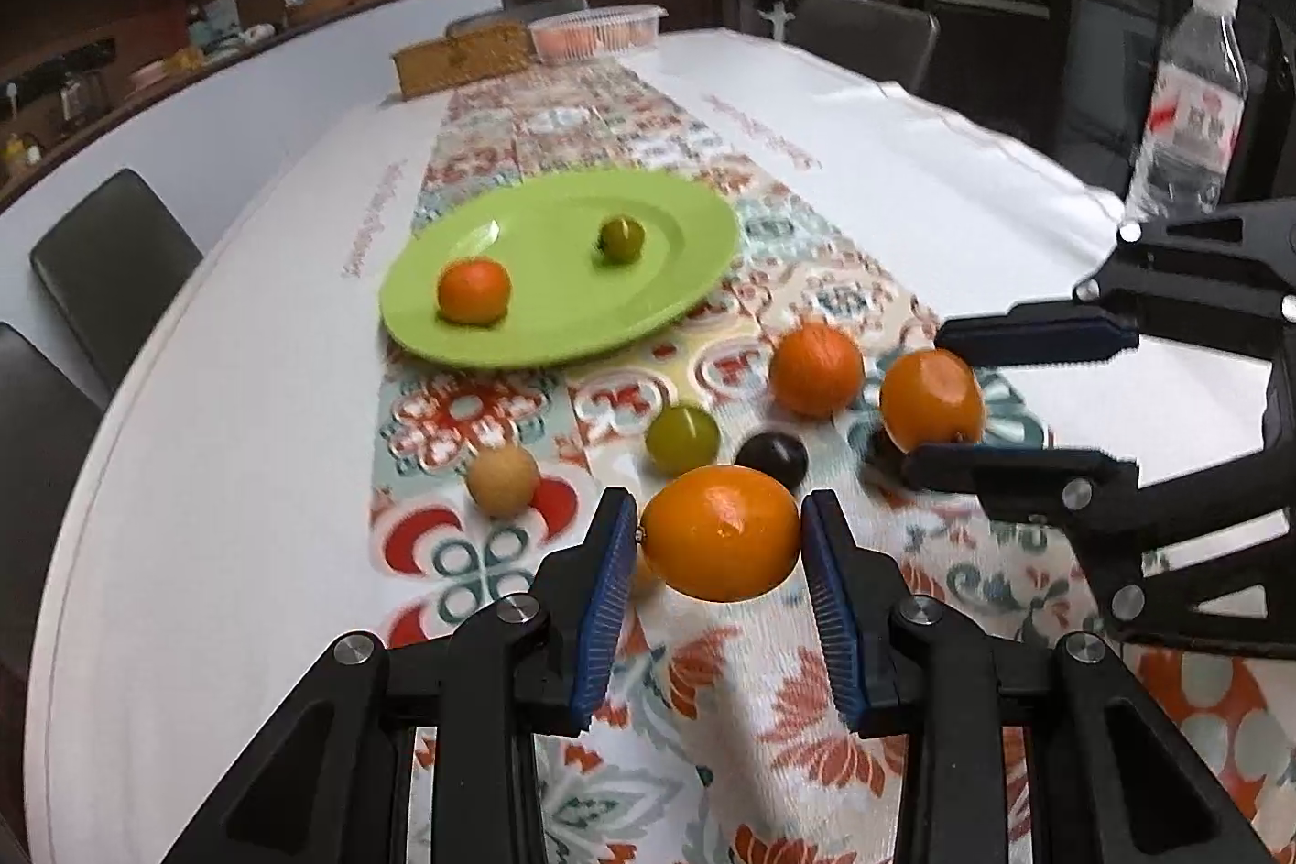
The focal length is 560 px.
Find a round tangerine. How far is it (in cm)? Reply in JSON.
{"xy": [817, 369], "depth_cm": 21.8}
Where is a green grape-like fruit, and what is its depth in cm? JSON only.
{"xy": [681, 438], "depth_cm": 20.4}
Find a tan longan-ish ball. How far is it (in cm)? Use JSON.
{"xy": [503, 479], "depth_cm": 19.0}
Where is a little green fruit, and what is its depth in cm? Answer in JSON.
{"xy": [622, 239], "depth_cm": 31.3}
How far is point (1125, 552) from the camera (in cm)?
9.0
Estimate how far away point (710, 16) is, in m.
2.197
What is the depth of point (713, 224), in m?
0.331
